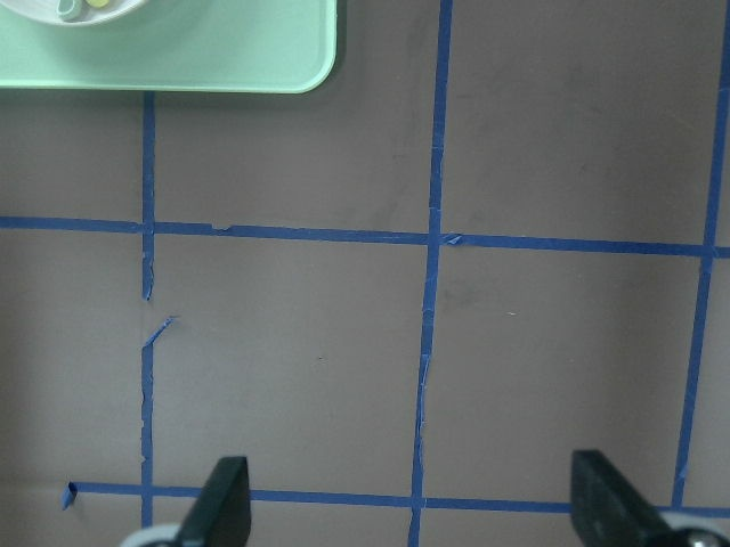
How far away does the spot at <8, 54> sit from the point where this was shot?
0.434 m.
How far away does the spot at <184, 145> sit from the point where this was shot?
0.444 m.
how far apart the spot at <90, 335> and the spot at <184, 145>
0.186 m.
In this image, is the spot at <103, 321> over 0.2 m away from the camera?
Yes.
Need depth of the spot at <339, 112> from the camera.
0.440 m.
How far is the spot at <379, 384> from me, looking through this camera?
0.468 m.
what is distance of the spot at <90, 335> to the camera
0.463 m.
